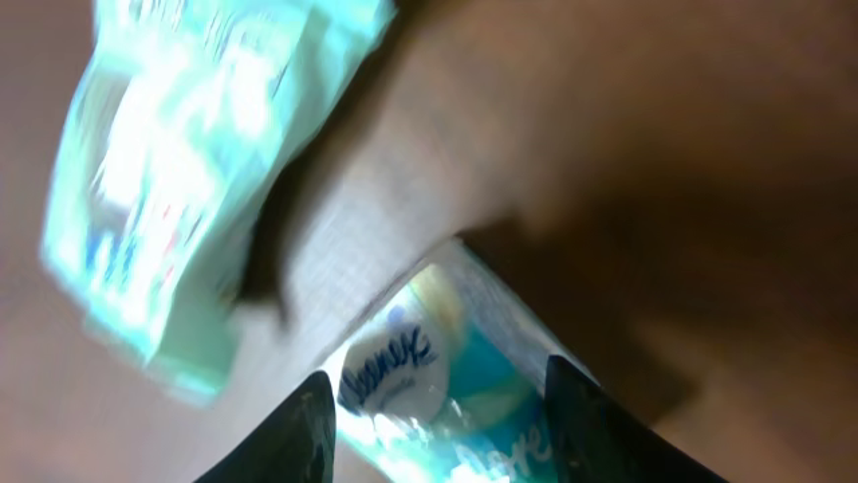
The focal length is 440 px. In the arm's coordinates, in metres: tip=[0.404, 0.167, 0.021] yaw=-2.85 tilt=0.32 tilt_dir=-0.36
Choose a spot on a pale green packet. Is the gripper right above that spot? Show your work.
Pale green packet: pixel (216, 79)
Spot straight below the gripper: (424, 399)
Offset right in the picture ≈ -0.043 m
Offset up in the picture ≈ 0.067 m
Picture right, in the arm's axes = (cos(yaw), sin(yaw)) = (cos(-2.85), sin(-2.85)) = (-0.958, -0.287)
Picture up, in the arm's axes = (-sin(yaw), cos(yaw)) = (0.287, -0.958)
Move = offset right × picture right + offset up × picture up = -0.043 × (-0.958, -0.287) + 0.067 × (0.287, -0.958) = (0.060, -0.052) m
Goal = tip + move = (0.404, 0.167) + (0.060, -0.052) = (0.464, 0.115) m
Distance to move = √(0.060² + (-0.052)²) = 0.079 m
Lined up (within 0.02 m)? 0.079 ≥ 0.02, so no
